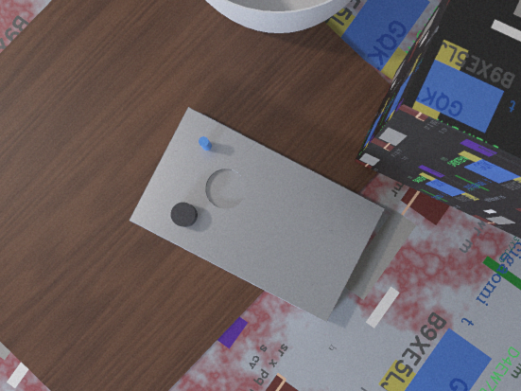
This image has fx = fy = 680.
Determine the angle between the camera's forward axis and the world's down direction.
5 deg
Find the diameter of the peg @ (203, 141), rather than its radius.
0.008 m
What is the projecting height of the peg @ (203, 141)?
0.024 m
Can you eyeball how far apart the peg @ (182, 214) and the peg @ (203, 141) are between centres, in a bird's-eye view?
0.059 m
